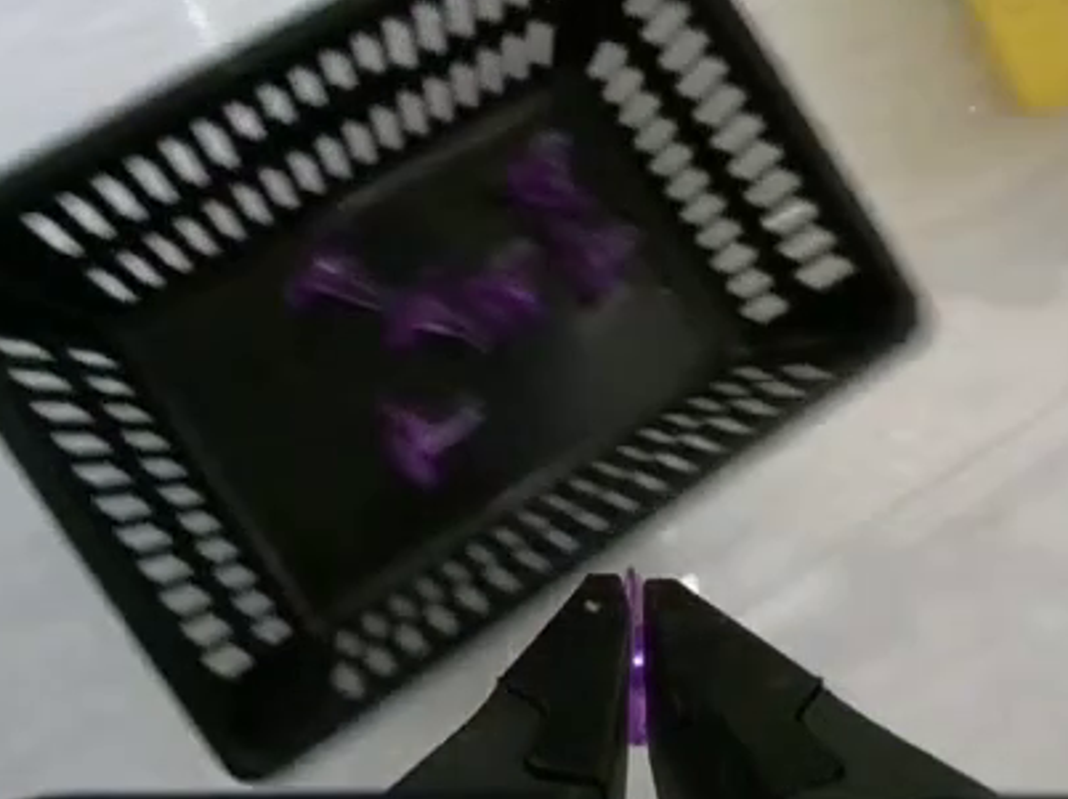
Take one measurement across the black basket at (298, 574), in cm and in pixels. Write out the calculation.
Actual size ≈ 15.4 cm
Opposite edges: (61, 521), (764, 57)
Size in the image = √((764 − 61)² + (521 − 57)²) = 842 px
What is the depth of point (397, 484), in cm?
20.1
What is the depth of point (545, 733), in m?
0.07
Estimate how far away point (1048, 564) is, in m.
0.23
